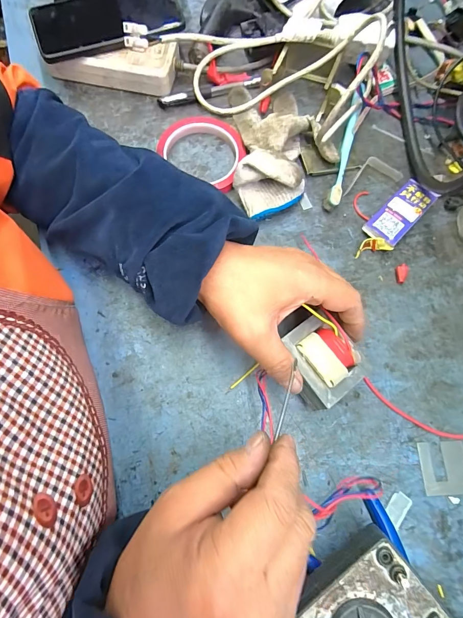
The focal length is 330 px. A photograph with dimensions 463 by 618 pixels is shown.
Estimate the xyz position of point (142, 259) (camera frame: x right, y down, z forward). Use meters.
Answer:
(-0.069, -0.038, 0.257)

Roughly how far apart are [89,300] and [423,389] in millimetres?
338

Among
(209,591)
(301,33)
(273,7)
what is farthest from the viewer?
(273,7)

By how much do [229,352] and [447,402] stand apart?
215 mm

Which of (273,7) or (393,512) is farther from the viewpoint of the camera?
(273,7)

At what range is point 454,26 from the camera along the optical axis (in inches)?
16.80

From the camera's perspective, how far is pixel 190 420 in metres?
0.30

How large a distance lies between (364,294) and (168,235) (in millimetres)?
213

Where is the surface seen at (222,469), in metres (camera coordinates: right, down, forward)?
(-0.005, 0.091, 0.188)

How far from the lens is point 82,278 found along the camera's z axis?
0.34 meters

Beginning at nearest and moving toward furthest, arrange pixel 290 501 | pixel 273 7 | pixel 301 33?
1. pixel 290 501
2. pixel 301 33
3. pixel 273 7

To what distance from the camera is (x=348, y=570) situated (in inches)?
9.06

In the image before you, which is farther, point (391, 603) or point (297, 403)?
point (297, 403)

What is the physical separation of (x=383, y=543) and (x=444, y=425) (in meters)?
0.13

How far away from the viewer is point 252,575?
0.15 meters

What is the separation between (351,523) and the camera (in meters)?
0.28

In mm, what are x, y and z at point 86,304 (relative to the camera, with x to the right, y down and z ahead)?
(-144, -4, 326)

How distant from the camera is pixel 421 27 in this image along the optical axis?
43.4 cm

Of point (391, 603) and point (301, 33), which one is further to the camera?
point (301, 33)

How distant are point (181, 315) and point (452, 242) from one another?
31.3 cm

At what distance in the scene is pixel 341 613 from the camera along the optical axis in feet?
0.73

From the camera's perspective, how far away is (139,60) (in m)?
0.37

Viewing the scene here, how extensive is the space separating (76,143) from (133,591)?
30.3cm
